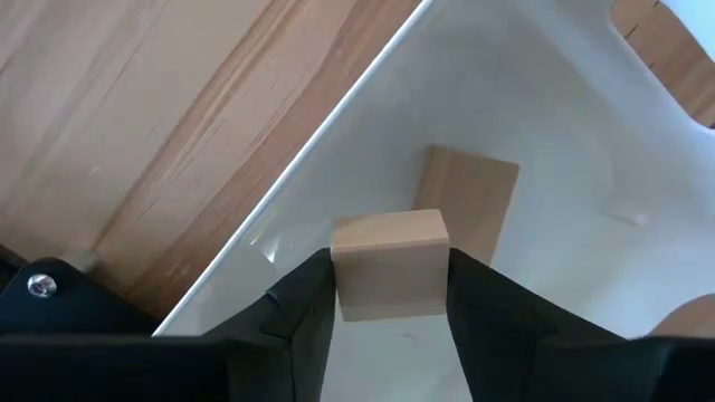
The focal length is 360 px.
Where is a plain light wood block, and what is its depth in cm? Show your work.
Location: (388, 246)
Endpoints: (387, 214), (395, 316)
Apparent size = √((395 - 387)² + (316 - 214)²) = 102 px
Actual size ≈ 2.9 cm
Distance = focal length · actual size / apparent size = 360 · 2.9 / 102 = 10.2 cm
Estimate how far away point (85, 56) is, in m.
0.144
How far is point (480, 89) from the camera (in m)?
0.161
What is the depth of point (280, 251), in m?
0.172
